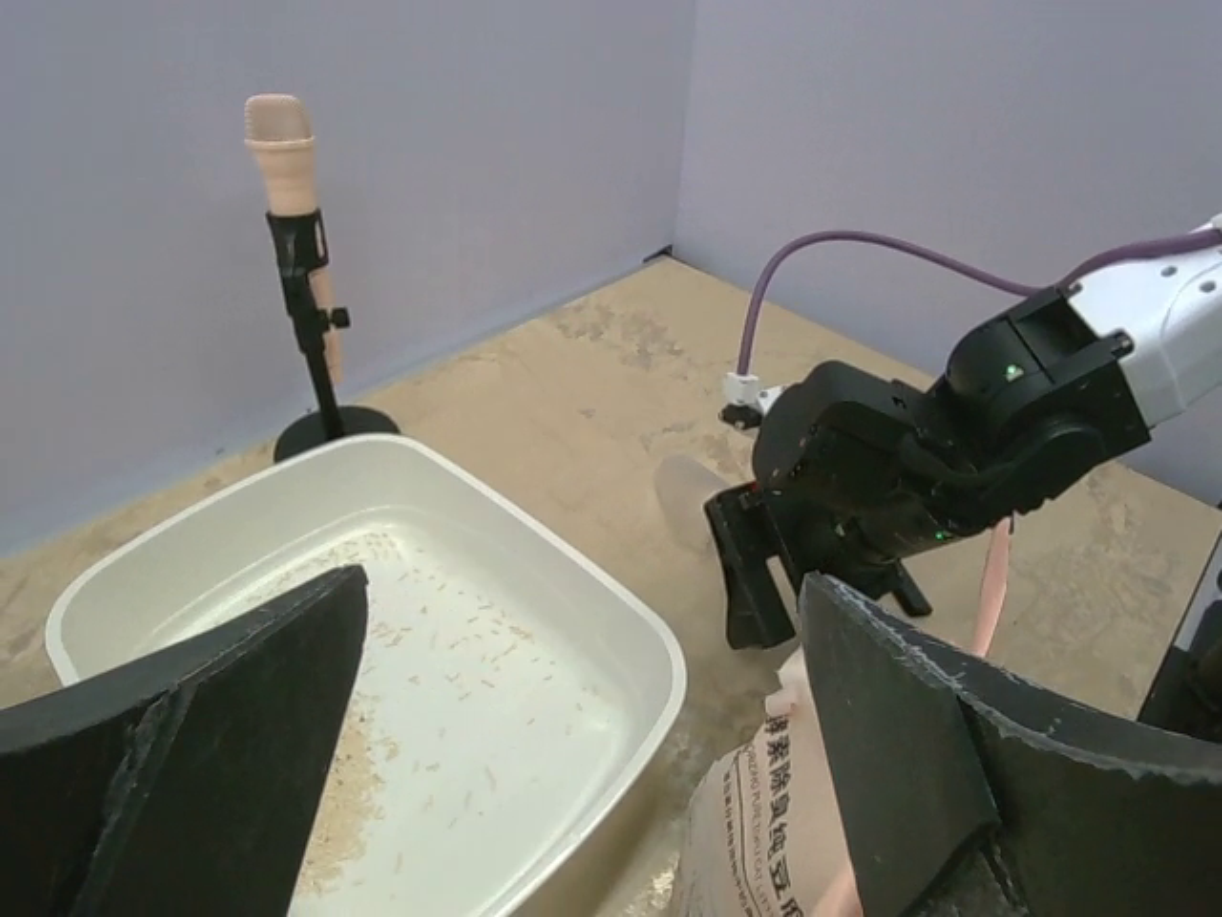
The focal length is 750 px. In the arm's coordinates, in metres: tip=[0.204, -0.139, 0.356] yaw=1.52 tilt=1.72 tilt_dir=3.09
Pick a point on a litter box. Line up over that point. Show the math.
Litter box: at (520, 692)
Going straight down, the gripper lands: below the picture
Offset right in the picture: about -0.050 m
Offset up in the picture: about 0.197 m
Picture right, in the arm's axes = (cos(yaw), sin(yaw)) = (cos(1.52), sin(1.52)) = (0.051, 0.999)
Picture up, in the arm's axes = (-sin(yaw), cos(yaw)) = (-0.999, 0.051)
Move = offset right * picture right + offset up * picture up = -0.050 * (0.051, 0.999) + 0.197 * (-0.999, 0.051) = (-0.199, -0.040) m
Goal = tip + move = (0.204, -0.139) + (-0.199, -0.040) = (0.005, -0.179) m
Length of the move = sqrt((-0.199)^2 + (-0.040)^2) = 0.203 m
Already lined up (within 0.02 m)? 0.203 >= 0.02, so no
